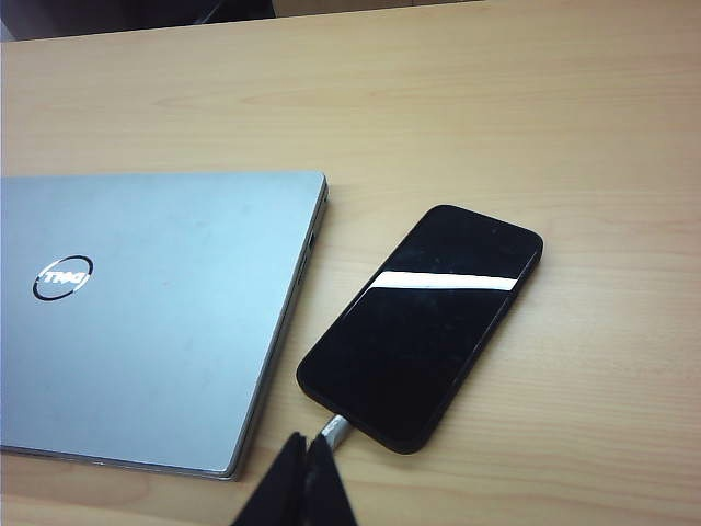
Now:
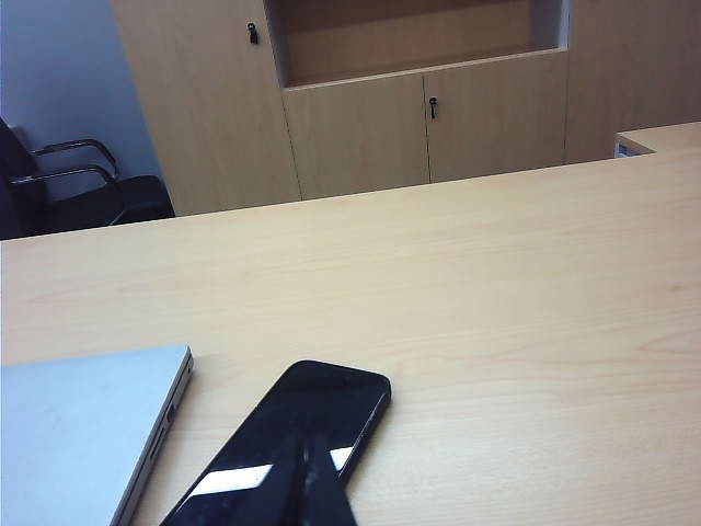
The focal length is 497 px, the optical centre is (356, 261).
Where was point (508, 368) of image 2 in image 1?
[680, 241]
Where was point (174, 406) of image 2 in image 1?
[314, 235]
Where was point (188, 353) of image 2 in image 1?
[325, 181]
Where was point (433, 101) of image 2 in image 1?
out of view
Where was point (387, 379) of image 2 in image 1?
[538, 237]
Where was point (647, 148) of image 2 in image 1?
out of view
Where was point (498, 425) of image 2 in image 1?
[663, 303]
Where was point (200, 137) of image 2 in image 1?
out of view
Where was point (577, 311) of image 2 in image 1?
out of view
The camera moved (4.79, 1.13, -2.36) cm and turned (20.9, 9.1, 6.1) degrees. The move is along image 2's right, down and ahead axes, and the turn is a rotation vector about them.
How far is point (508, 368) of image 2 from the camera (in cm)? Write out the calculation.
In image 1: (680, 241)
Lens distortion: small
Without the rotation = (680, 241) rotated by (-20.9, -9.1, -6.1) degrees = (593, 392)
Shift in x = 593 − 508 = 85 px
Pixels from centre = 593 − 356 = 237 px
Depth = (focal length × move right − pixels from centre × move ahead) / shift = (497 × 4.79 − 237 × (-2.36)) / 85 = (2380.63 − (-559.32)) / 85 = 2939.95 / 85 = 34.6 cm
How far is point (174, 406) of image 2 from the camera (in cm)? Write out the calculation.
In image 1: (314, 235)
Lens distortion: small
Without the rotation = (314, 235) rotated by (-20.9, -9.1, -6.1) degrees = (235, 433)
Shift in x = 235 − 174 = 61 px
Pixels from centre = 235 − 356 = -121 px
Depth = (focal length × move right − pixels from centre × move ahead) / shift = (497 × 4.79 − (-121) × (-2.36)) / 61 = (2380.63 − 285.56) / 61 = 2095.07 / 61 = 34.3 cm
